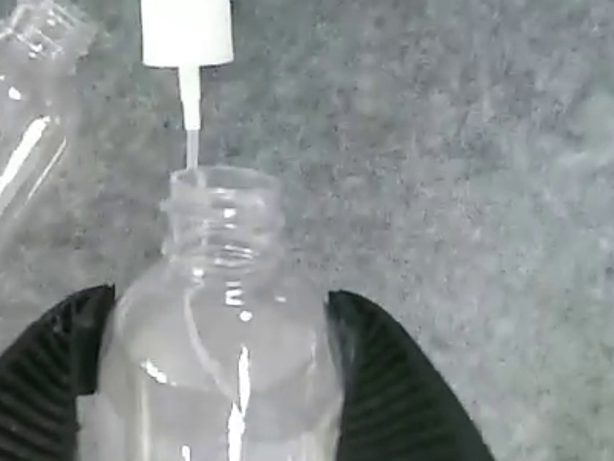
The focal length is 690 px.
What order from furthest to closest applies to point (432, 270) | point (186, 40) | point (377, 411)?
point (432, 270) → point (186, 40) → point (377, 411)

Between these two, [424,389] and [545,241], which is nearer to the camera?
[424,389]

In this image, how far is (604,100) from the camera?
20.9 cm

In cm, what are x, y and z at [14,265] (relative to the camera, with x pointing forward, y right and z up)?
(20.1, -8.7, -1.1)

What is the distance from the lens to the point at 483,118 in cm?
20.6

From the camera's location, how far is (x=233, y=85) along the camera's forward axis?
19.3 centimetres

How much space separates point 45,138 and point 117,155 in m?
0.02

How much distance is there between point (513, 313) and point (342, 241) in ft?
0.20

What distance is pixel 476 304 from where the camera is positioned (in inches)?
8.95

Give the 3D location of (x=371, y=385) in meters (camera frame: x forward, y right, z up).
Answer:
(0.108, 0.010, -0.023)

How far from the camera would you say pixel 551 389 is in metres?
0.24

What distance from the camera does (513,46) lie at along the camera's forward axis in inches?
7.87

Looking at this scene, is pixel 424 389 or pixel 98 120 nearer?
pixel 424 389

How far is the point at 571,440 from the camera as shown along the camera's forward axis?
25.0cm

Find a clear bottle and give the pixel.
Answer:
(221, 353)

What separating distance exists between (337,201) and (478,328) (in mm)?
65

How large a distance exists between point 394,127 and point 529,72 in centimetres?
4.1

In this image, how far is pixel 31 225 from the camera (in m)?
0.20
